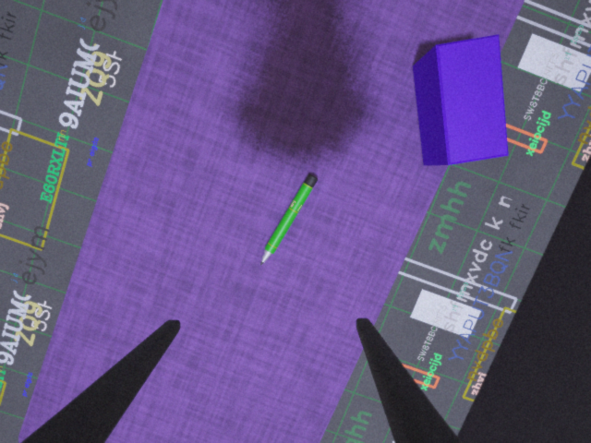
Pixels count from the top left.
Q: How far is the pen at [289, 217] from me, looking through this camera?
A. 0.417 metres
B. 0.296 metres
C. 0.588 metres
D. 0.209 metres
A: B. 0.296 metres
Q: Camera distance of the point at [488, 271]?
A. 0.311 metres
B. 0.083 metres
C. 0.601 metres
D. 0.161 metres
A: A. 0.311 metres
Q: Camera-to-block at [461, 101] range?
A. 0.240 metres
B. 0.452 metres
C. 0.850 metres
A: A. 0.240 metres
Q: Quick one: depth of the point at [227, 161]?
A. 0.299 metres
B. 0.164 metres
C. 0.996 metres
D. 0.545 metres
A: A. 0.299 metres
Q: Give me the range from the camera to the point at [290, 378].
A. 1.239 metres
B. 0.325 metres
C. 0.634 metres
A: B. 0.325 metres
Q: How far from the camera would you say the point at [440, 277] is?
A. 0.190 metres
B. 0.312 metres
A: B. 0.312 metres
